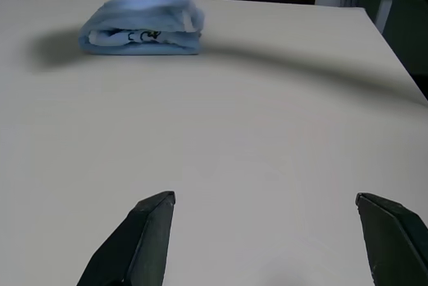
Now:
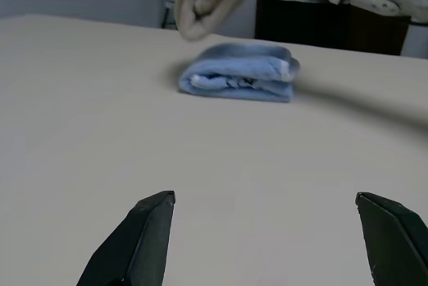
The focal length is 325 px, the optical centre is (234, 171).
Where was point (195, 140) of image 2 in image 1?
[98, 102]
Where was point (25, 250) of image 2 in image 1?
out of view
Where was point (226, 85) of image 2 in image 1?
[128, 40]
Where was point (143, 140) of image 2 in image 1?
[36, 106]
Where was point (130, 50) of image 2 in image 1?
[14, 9]
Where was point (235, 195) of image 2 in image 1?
[144, 151]
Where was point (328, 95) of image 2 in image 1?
[238, 46]
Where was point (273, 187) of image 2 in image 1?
[183, 140]
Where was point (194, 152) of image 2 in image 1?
[98, 114]
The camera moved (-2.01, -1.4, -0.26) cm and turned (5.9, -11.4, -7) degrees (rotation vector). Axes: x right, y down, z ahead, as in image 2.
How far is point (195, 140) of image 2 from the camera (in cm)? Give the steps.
Same point in image 1: (98, 102)
Lens distortion: small
Without the rotation = (98, 102) rotated by (-5.9, 11.4, 7) degrees = (177, 128)
Disparity in x = 177 - 195 = -18 px
Pixels from centre = 177 - 234 = -57 px
Depth = (focal length * move right - pixels from centre * move ahead) / disparity = (325 * (-2.01) - (-57) * (-0.26)) / (-18) = (-653.25 - 14.82) / (-18) = -668.07 / (-18) = 37.1 cm
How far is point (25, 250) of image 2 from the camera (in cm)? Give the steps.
Same point in image 1: out of view, so can't triangulate
Depth by eye: about 22.7 cm
